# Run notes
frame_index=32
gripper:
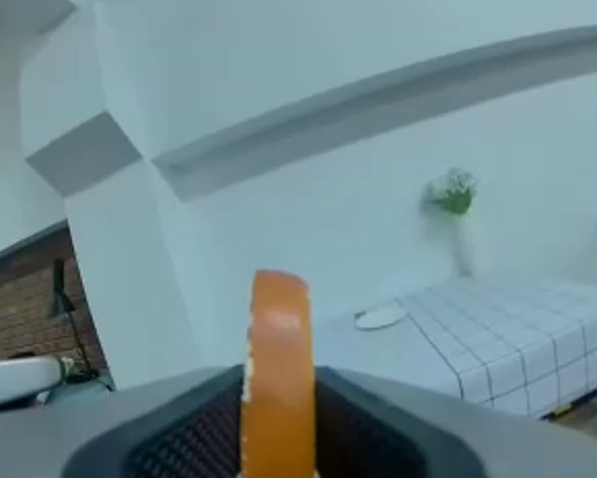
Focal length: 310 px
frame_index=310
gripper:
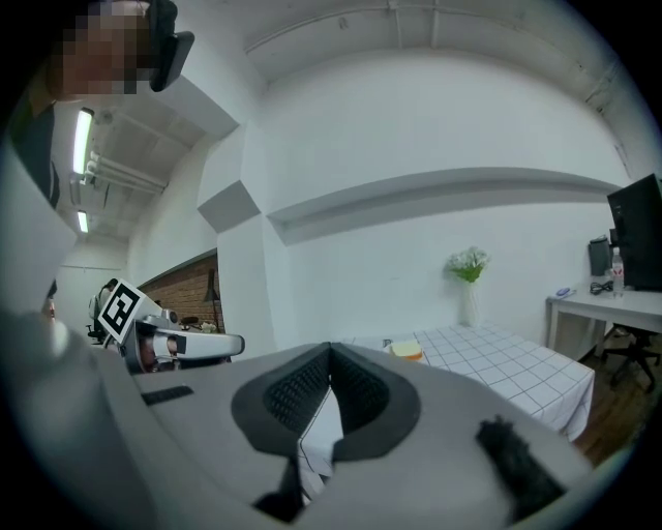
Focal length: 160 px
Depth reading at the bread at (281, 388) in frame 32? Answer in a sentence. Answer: The camera sees the bread at (281, 388) in frame 32 at a depth of 9.7 cm.
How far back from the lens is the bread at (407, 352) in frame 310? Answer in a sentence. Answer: The range from the camera to the bread at (407, 352) in frame 310 is 48.3 cm.
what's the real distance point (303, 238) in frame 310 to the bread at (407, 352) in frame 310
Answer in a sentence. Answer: Measured in 3D, the distance from point (303, 238) in frame 310 to the bread at (407, 352) in frame 310 is 74.9 cm.
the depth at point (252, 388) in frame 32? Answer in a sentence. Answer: From where the picture was taken, point (252, 388) in frame 32 is about 9.5 cm away.
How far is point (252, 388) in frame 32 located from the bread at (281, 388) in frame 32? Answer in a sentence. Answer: The real-world distance between point (252, 388) in frame 32 and the bread at (281, 388) in frame 32 is approximately 0.9 cm.
